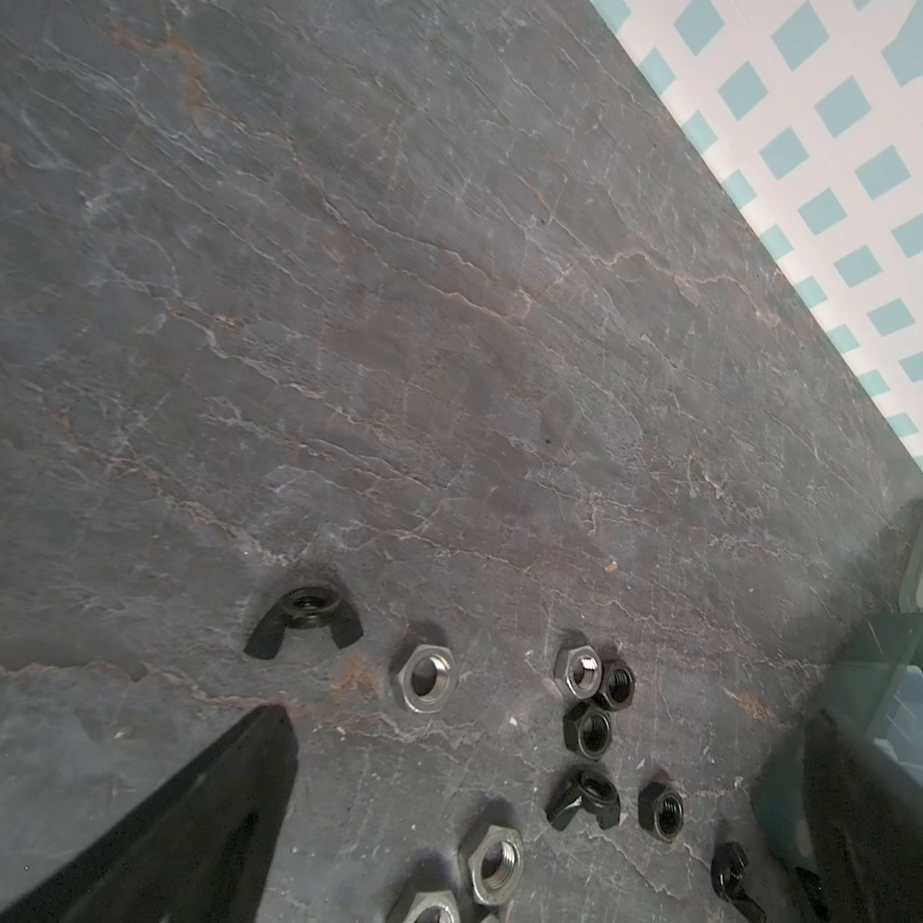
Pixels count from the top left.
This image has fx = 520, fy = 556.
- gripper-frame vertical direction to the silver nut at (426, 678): Down.
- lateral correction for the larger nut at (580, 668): Right.
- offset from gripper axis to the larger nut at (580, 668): 2.0 cm to the right / 11.5 cm down.
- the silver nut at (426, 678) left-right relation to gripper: Left.
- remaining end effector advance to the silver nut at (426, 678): 8.8 cm.
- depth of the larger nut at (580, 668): 25.2 cm.
